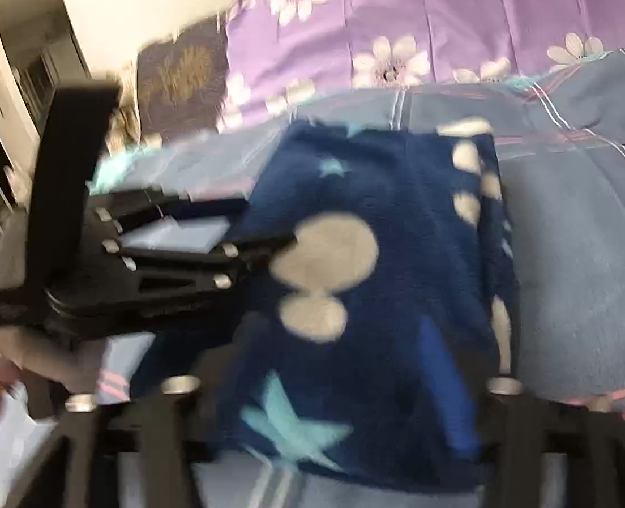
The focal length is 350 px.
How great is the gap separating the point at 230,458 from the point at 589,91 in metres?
0.719

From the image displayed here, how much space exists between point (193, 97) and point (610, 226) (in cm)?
134.5

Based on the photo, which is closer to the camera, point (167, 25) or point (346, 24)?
point (346, 24)

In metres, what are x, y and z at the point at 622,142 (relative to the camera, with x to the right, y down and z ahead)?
(0.417, -0.143, 0.311)

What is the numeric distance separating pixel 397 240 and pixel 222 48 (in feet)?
4.136

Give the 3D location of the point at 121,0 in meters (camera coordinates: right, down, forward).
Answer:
(-0.998, -1.224, 1.191)

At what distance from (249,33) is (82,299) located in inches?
48.86

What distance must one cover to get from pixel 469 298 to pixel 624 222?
0.178m

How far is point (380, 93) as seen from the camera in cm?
65.7

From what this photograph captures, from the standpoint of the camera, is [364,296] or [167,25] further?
[167,25]

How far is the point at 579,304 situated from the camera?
16.8 centimetres

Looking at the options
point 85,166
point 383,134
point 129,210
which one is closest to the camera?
point 85,166

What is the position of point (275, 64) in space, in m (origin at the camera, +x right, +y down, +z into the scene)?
(-0.133, -0.619, 1.021)

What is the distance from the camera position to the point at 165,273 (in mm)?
139

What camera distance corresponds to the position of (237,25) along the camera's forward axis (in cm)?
106.3

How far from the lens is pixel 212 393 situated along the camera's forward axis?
82 millimetres

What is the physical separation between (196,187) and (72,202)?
0.531 metres

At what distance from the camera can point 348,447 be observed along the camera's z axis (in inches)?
4.52

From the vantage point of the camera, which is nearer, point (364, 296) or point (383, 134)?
point (364, 296)

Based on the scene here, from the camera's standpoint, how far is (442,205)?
182 mm

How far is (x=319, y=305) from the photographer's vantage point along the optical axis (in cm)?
15.9

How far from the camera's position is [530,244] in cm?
22.1

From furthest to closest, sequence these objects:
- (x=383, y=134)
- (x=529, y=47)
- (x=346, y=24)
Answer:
(x=346, y=24) > (x=529, y=47) > (x=383, y=134)
